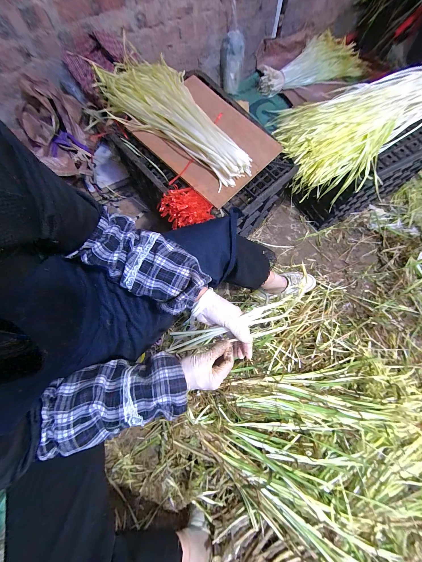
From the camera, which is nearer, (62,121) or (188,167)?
(188,167)

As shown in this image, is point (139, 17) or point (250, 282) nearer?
point (250, 282)

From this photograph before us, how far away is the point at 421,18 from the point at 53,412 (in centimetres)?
173.2

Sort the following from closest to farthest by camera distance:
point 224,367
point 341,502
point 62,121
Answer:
1. point 224,367
2. point 341,502
3. point 62,121

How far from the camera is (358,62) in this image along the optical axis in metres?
1.096

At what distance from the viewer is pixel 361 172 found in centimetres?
60.8

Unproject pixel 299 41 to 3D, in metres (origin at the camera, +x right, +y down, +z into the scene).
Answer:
(0.494, -1.339, 1.126)

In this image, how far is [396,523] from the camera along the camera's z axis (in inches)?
19.68

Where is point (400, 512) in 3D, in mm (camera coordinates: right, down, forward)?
(476, 583, 507)

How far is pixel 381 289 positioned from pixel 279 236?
0.439 meters

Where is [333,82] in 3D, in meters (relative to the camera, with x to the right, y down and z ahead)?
(0.698, -1.128, 1.146)

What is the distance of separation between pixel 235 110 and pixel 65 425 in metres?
0.887

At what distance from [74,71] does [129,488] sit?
139.2 cm

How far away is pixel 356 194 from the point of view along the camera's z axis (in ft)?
2.246

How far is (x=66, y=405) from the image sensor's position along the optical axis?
31.3cm

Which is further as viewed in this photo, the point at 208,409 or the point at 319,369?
the point at 319,369

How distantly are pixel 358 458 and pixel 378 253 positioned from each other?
0.725 m

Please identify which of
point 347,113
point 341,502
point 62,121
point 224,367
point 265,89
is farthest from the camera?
point 265,89

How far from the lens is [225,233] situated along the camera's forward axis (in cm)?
42.6

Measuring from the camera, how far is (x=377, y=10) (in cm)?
112.8

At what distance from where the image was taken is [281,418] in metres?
0.562

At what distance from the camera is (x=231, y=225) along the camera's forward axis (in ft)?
1.401

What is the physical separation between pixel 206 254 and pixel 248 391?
0.432 m
